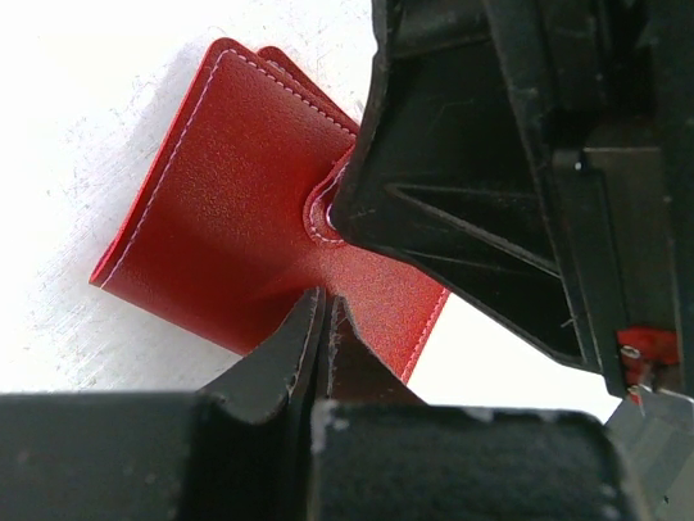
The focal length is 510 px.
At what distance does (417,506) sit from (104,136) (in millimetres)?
125

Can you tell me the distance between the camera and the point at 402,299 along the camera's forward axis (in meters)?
0.165

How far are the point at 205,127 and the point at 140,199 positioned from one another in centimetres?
2.4

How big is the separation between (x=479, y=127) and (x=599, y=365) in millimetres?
43

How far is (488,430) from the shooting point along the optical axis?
33 millimetres

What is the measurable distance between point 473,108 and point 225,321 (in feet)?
0.297

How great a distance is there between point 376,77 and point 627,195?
40 mm

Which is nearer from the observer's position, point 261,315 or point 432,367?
point 261,315

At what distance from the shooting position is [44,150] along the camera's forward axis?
120 mm

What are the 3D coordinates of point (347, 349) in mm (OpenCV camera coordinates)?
(0, 17, 100)

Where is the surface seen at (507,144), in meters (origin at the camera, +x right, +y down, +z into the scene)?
(0.025, -0.018, 0.078)

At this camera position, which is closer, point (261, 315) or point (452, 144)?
point (452, 144)

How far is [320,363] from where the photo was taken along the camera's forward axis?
0.304 ft

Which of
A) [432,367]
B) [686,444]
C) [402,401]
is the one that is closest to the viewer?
[402,401]

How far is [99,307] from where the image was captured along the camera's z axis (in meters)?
0.134

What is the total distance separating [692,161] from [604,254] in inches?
0.85

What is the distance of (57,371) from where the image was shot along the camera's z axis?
0.131m

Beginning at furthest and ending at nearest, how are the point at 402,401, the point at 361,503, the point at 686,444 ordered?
the point at 686,444
the point at 402,401
the point at 361,503

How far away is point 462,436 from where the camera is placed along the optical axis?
33mm

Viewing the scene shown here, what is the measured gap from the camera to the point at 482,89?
0.072 m

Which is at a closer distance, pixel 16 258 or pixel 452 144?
pixel 452 144

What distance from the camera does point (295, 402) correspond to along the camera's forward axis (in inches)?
2.90

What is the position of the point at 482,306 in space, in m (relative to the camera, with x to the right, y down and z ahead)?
(0.028, 0.009, 0.105)
